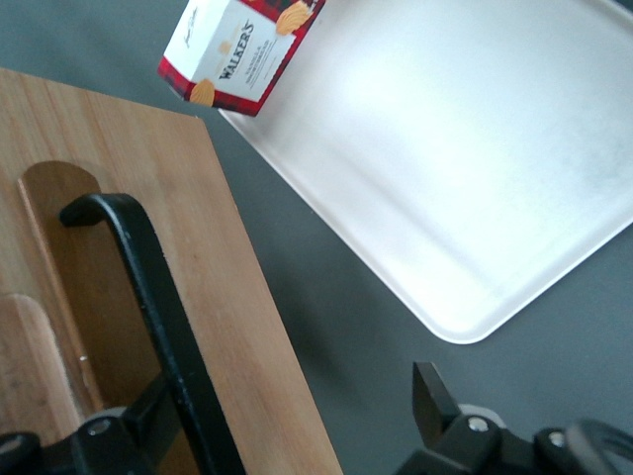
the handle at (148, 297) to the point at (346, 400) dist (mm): 347
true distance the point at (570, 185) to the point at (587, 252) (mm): 54
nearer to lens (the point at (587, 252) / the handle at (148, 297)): handle at (148, 297)
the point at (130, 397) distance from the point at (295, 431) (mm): 87
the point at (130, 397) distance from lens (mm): 142
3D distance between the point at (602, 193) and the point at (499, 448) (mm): 277
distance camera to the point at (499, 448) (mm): 90
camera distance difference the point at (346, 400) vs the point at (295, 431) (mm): 225
